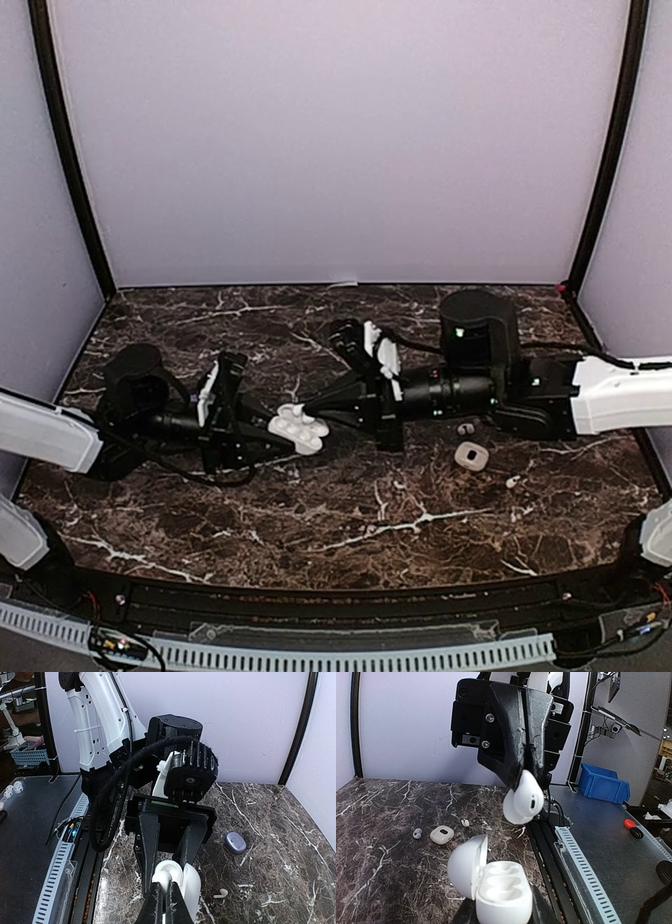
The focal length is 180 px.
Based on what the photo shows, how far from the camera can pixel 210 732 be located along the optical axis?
0.606m

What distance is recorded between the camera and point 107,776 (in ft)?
1.417

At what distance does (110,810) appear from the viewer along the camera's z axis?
1.526 ft

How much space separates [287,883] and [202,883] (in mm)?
219

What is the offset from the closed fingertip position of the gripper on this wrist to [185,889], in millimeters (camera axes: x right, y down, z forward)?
(16, 17, 30)

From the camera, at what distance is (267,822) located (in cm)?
50.2

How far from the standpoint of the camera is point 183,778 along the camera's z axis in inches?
5.29

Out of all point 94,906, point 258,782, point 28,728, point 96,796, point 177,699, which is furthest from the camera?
point 28,728

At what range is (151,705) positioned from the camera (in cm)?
53.8

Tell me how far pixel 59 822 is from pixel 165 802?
1.307ft

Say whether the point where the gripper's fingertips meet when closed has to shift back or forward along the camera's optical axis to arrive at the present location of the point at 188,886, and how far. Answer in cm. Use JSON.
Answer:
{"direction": "forward", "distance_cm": 3.1}

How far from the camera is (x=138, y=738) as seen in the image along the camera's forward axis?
278 mm

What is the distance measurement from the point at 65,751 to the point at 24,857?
0.431 m

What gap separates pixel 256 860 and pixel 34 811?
661mm

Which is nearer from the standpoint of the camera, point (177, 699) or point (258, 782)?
point (177, 699)

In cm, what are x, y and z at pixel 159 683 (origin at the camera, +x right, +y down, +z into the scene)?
(-1.2, -36.7, 49.3)

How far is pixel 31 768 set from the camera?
26.80 inches

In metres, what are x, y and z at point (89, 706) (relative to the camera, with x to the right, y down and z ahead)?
(-0.156, -0.193, 0.325)

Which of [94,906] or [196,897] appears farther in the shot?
[196,897]

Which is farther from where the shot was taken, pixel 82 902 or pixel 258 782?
pixel 258 782

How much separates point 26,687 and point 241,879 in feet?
3.316

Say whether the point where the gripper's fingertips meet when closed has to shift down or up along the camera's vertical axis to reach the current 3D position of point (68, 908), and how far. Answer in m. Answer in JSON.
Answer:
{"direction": "down", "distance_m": 0.164}

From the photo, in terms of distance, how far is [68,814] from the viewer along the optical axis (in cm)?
48.3

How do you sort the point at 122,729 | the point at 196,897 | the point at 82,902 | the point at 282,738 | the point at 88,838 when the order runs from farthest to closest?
the point at 282,738, the point at 88,838, the point at 82,902, the point at 122,729, the point at 196,897

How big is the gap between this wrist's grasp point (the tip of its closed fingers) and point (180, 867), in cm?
5.3

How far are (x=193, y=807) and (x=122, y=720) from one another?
0.584 ft

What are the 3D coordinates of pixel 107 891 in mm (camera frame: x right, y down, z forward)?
(-28, 46, 78)
